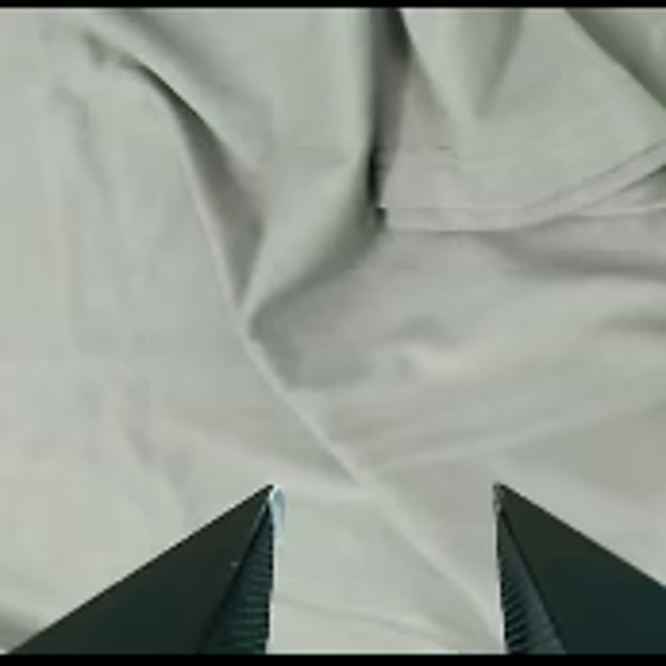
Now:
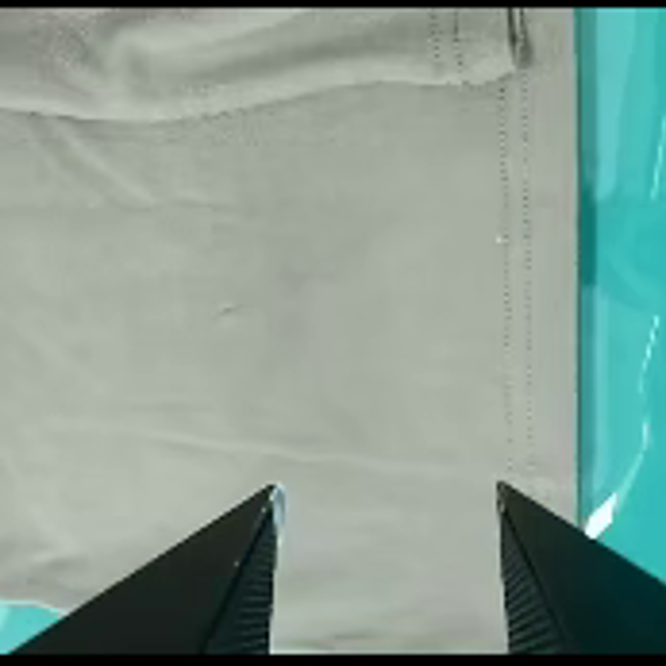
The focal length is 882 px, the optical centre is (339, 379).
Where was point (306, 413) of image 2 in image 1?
hidden
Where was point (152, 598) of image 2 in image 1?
on the gripper
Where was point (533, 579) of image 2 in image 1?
on the gripper
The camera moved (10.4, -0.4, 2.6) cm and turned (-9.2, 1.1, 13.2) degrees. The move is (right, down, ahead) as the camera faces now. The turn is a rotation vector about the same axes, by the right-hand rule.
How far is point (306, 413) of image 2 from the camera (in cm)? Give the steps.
In image 1: hidden, so can't triangulate
Depth by eye ≈ 31.2 cm
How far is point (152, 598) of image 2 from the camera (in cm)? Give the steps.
In image 1: it moves with the camera, so can't triangulate
Depth by eye ≈ 11.7 cm
